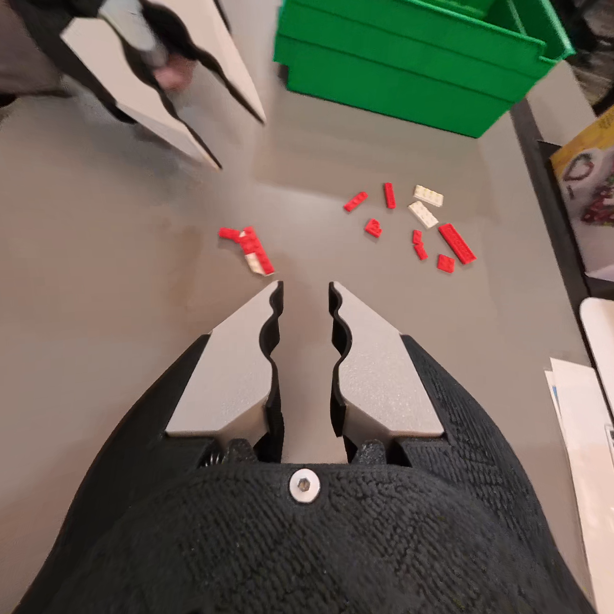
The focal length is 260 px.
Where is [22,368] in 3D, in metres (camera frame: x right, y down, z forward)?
(-0.183, 0.040, 0.166)

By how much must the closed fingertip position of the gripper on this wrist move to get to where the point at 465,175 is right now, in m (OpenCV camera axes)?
(0.196, -0.149, 0.165)

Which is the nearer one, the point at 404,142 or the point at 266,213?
the point at 266,213

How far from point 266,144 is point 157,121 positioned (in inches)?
5.70

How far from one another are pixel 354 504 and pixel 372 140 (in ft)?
1.18

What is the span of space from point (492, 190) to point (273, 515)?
404 mm

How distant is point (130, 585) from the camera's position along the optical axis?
3.9cm

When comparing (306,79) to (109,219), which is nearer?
(109,219)

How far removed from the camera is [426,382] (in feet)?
0.25

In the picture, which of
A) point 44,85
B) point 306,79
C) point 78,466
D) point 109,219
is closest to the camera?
point 78,466

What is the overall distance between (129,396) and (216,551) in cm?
16.7

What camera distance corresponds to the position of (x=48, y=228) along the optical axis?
200mm

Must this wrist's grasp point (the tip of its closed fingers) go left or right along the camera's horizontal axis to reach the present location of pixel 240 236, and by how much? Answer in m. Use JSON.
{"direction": "left", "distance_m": 0.058}

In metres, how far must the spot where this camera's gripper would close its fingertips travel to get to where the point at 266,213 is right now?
0.12

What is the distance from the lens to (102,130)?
24.1cm

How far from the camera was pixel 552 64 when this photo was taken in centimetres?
26.4

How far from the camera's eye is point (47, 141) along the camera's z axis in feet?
0.74

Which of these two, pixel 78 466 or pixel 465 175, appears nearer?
pixel 78 466

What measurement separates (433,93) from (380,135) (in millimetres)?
71

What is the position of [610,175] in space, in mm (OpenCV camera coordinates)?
(342, -149, 291)

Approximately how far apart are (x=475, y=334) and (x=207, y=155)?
263mm

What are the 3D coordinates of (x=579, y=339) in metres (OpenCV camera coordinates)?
(0.277, 0.033, 0.262)

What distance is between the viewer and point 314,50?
26.9 cm

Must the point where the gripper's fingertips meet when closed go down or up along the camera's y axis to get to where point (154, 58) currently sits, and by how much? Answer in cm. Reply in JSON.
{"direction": "up", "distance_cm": 16.3}

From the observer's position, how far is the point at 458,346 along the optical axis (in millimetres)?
233

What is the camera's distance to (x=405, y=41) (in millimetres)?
256

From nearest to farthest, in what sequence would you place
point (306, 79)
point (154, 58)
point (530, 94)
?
1. point (154, 58)
2. point (306, 79)
3. point (530, 94)
